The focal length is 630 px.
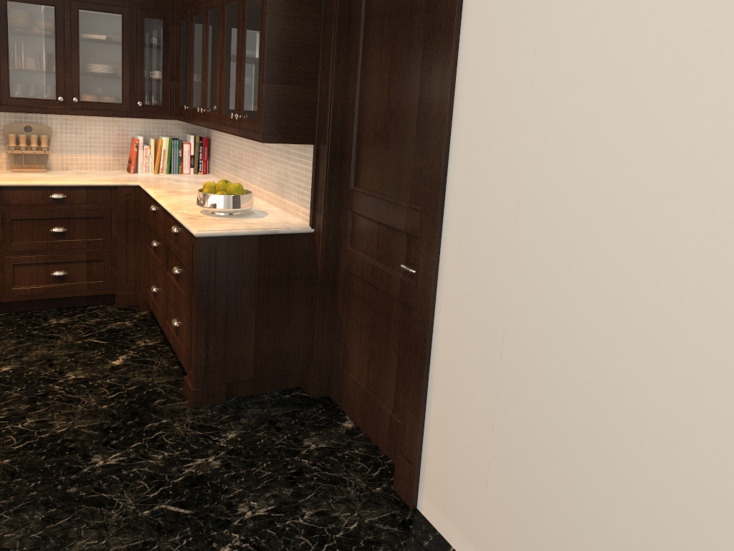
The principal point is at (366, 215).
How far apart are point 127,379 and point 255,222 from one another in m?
1.12

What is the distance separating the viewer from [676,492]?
150cm

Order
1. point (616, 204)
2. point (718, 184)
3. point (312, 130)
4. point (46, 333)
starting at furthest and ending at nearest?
1. point (46, 333)
2. point (312, 130)
3. point (616, 204)
4. point (718, 184)

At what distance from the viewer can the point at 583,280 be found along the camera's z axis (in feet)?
5.69

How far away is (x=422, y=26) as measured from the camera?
2.57 meters

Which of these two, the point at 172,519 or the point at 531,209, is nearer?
the point at 531,209

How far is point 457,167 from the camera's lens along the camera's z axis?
2229mm

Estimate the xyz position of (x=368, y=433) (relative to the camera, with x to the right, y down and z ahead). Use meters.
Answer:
(0.01, 1.04, 3.03)

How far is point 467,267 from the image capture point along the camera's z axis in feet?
7.19

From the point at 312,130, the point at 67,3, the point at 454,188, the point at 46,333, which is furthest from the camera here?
the point at 67,3

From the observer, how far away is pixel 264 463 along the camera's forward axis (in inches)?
108

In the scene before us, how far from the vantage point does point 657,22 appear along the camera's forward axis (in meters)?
1.51

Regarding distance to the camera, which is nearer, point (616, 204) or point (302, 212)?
point (616, 204)

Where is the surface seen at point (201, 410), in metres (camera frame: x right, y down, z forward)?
(-0.83, 0.97, 3.18)

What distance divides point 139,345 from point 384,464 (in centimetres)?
188

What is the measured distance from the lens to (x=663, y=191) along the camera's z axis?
4.95ft

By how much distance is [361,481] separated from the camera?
8.77ft

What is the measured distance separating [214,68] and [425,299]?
7.32ft

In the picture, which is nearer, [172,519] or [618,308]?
[618,308]

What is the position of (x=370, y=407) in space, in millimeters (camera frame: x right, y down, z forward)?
(15, 912, 3006)

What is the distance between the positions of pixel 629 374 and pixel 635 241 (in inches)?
13.4

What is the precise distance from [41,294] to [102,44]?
5.92ft

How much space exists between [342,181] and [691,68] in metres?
1.98
